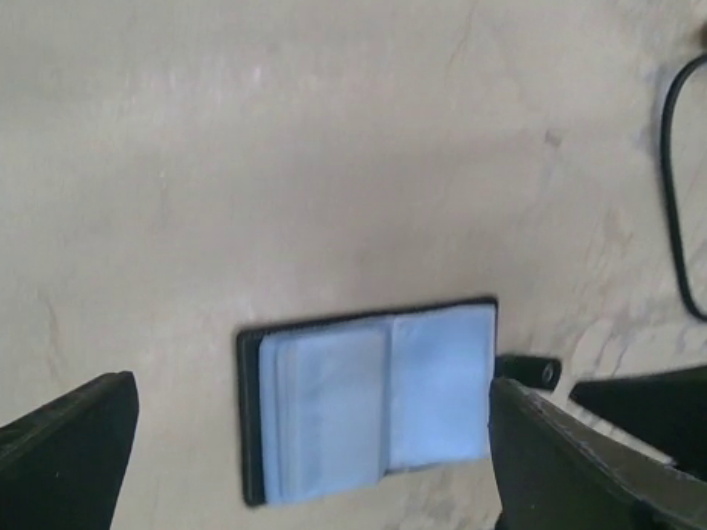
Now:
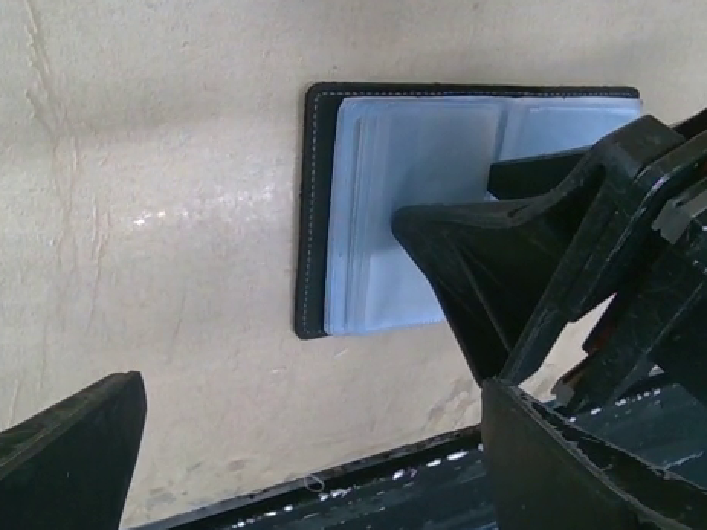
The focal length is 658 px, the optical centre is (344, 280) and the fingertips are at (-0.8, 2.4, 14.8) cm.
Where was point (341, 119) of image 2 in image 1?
[262, 354]
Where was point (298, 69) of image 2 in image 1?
[230, 320]
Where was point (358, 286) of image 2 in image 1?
[287, 467]
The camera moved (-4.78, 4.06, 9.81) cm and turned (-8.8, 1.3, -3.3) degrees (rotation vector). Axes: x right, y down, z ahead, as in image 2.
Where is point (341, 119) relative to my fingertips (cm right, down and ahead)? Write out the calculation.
Same point in image 1: (262, 354)
Lens distortion: small
Corrected for the turn = (262, 354) rotated by (8.8, -1.3, 3.3) degrees = (246, 247)
Disparity in y = 247 − 119 = 128 px
Pixels from centre = 247 − 280 = -33 px
Depth = (focal length × move down − pixels from centre × move ahead) ÷ disparity = (658 × 4.06 − (-33) × 9.81) ÷ 128 = (2671.48 − (-323.73)) ÷ 128 = 2995.21 ÷ 128 = 23.4 cm
Right of the camera = (x − centre x) × depth ÷ focal length = (341 − 344) × 23.4 ÷ 658 = -0.1 cm
Down from the camera = (y − centre y) × depth ÷ focal length = (119 − 280) × 23.4 ÷ 658 = -5.7 cm
From the fingertips = (right, down, depth) − fingertips = (-0.1, -5.7, 23.4) − (-0.8, 2.4, 14.8) = (0.7, -8.1, 8.6) cm
Between the fingers? no
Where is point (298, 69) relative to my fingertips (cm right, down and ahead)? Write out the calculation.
Same point in image 1: (230, 320)
Lens distortion: small
Corrected for the turn = (230, 320) rotated by (8.8, -1.3, 3.3) degrees = (215, 212)
Disparity in y = 212 − 69 = 143 px
Pixels from centre = 212 − 280 = -68 px
Depth = (focal length × move down − pixels from centre × move ahead) ÷ disparity = (658 × 4.06 − (-68) × 9.81) ÷ 143 = (2671.48 − (-667.08)) ÷ 143 = 3338.56 ÷ 143 = 23.3 cm
Right of the camera = (x − centre x) × depth ÷ focal length = (298 − 344) × 23.3 ÷ 658 = -1.6 cm
Down from the camera = (y − centre y) × depth ÷ focal length = (69 − 280) × 23.3 ÷ 658 = -7.5 cm
From the fingertips = (right, down, depth) − fingertips = (-1.6, -7.5, 23.3) − (-0.8, 2.4, 14.8) = (-0.8, -9.9, 8.5) cm
Between the fingers? no
